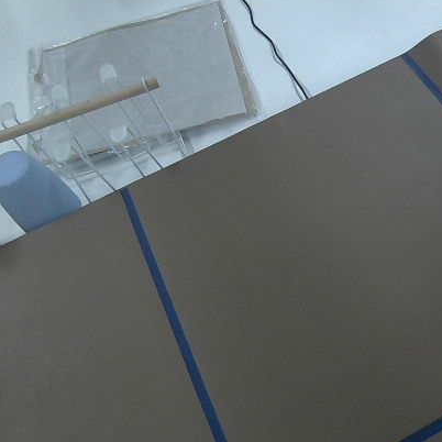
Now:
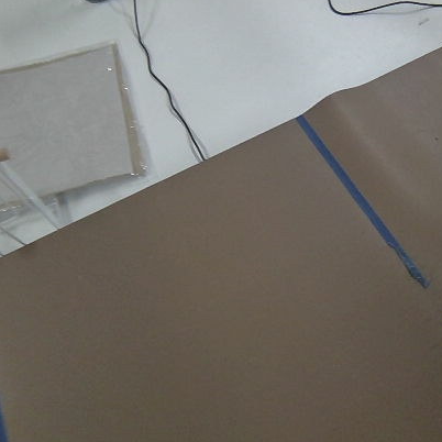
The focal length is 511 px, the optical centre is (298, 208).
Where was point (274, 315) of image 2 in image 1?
[393, 221]
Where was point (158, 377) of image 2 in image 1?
[296, 271]
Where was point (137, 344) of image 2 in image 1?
[275, 244]
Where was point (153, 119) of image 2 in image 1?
[259, 66]
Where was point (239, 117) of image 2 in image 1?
[338, 63]
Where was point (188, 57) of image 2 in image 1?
[287, 11]
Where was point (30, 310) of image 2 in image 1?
[179, 217]
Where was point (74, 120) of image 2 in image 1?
[189, 68]
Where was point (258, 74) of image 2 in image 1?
[354, 24]
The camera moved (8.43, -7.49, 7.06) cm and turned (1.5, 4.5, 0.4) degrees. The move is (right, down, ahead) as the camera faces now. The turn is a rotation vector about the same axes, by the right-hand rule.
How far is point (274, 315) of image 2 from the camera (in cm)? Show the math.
Match in image 1: (393, 221)
Lens distortion: small
Corrected for the turn = (393, 221) rotated by (-1.5, -4.5, -0.4) degrees = (352, 234)
Shift in y = 234 - 315 = -81 px
Pixels from centre = 234 - 208 = 26 px
Depth = (focal length * move down - pixels from centre * move ahead) / shift = (511 * (-7.49) - 26 * 7.06) / (-81) = (-3827.39 - 183.56) / (-81) = -4010.95 / (-81) = 49.5 cm
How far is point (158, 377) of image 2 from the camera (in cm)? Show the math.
Match in image 1: (296, 271)
Lens distortion: small
Corrected for the turn = (296, 271) rotated by (-1.5, -4.5, -0.4) degrees = (256, 285)
Shift in x = 256 - 158 = 98 px
Pixels from centre = 256 - 298 = -42 px
Depth = (focal length * move right - pixels from centre * move ahead) / shift = (511 * 8.43 - (-42) * 7.06) / 98 = (4307.73 - (-296.52)) / 98 = 4604.25 / 98 = 47.0 cm
